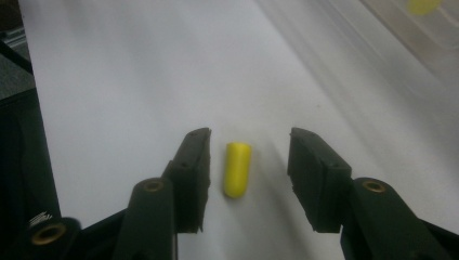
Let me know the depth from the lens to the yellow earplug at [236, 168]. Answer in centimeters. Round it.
11
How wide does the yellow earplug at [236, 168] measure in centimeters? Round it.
1
